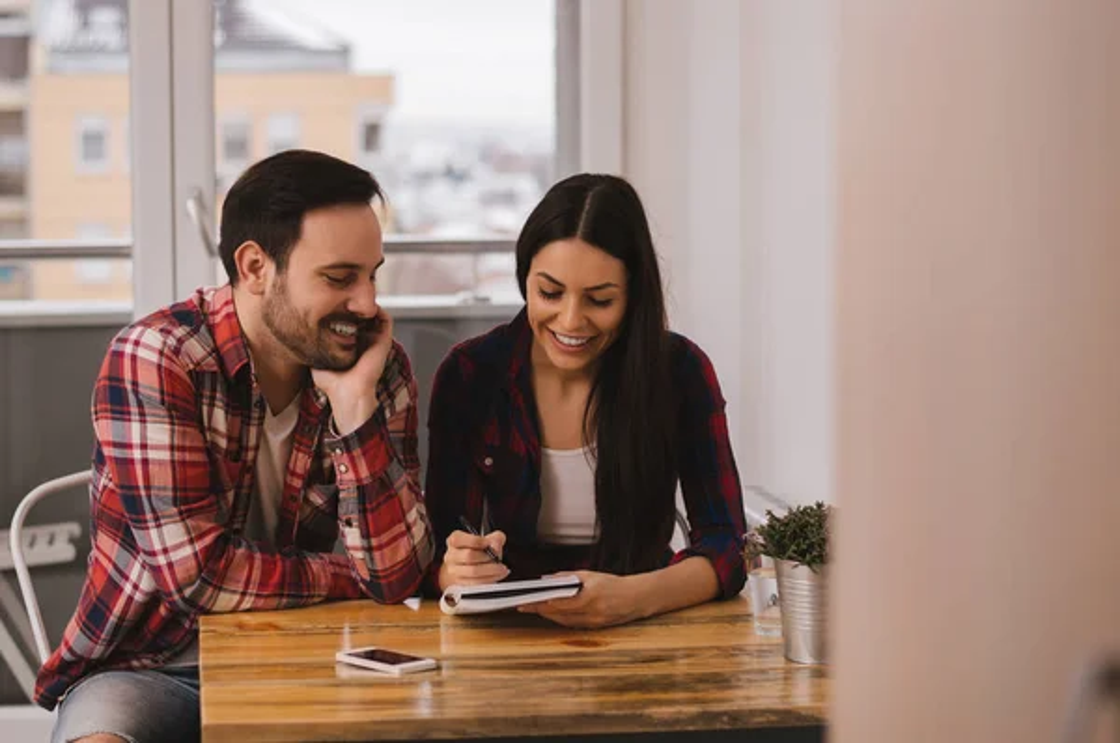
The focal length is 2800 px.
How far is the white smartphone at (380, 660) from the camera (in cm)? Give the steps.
Opposite edges: (340, 651), (434, 670)
Actual size across the view ≈ 8.1 cm
Size in the image = √((434 - 340)² + (670 - 651)²) = 96 px
Depth = focal length · actual size / size in the image = 2800 · 8.1 / 96 = 236.2 cm
